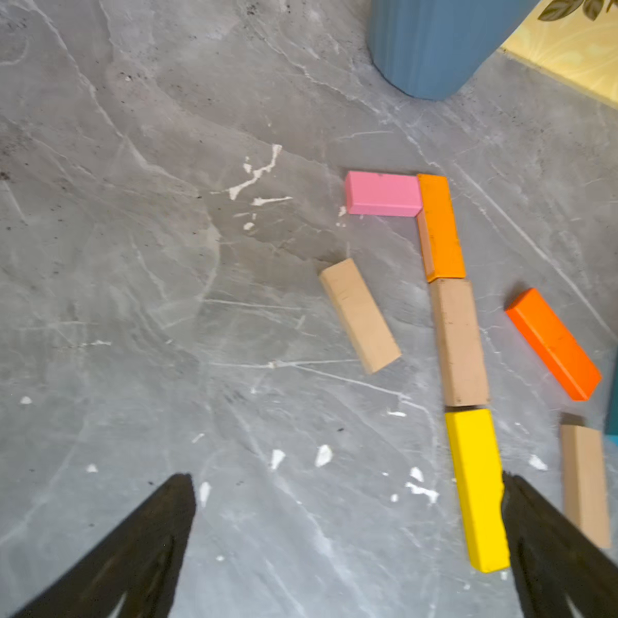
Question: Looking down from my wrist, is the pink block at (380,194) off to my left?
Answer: No.

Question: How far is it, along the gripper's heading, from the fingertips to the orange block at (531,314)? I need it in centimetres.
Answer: 18.5 cm.

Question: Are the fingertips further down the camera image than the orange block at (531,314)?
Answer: Yes.

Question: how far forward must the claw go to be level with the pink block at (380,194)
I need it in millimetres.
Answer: 216 mm.

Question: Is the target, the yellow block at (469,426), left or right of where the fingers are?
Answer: Right.

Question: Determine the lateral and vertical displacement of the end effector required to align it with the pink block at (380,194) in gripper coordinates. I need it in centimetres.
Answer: Right: 3.2 cm, up: 3.4 cm.

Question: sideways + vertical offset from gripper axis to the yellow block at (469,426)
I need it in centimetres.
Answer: Right: 8.9 cm, down: 9.3 cm.

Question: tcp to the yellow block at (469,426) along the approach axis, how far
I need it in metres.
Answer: 0.114 m.

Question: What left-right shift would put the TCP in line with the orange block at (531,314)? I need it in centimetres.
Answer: Right: 15.6 cm.

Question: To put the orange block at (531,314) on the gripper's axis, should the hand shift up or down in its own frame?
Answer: Down.

